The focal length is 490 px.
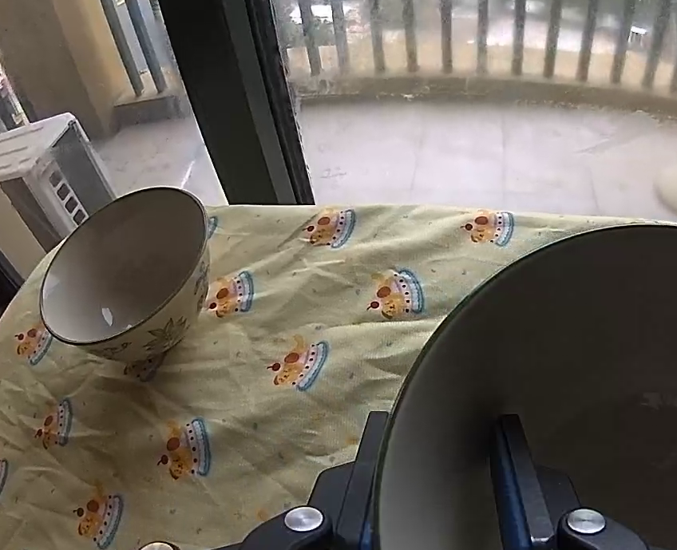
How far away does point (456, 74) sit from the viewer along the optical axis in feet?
1.564

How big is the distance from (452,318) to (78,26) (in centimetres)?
247.9

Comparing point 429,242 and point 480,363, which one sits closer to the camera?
point 480,363

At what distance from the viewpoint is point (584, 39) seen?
0.403m

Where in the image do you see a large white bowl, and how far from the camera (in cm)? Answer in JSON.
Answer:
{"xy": [635, 381], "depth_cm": 11.1}

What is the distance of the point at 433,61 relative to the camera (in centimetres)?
47.1

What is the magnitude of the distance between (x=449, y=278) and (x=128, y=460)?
0.239 metres

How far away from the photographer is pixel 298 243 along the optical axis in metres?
0.365

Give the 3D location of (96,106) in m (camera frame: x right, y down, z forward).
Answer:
(-1.229, -0.820, 2.122)

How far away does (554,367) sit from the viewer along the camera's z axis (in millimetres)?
111

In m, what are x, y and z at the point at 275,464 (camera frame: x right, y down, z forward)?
(-0.038, 0.104, 0.257)

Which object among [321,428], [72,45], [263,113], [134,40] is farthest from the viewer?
[134,40]

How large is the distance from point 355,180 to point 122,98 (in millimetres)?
2174

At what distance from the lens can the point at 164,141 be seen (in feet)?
6.583

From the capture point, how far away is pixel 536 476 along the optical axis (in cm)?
8.3

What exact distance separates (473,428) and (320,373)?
19.0 centimetres

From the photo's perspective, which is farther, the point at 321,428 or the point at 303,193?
the point at 303,193

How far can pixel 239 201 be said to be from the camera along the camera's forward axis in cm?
58.4

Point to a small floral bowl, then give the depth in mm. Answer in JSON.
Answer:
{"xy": [128, 278], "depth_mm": 329}
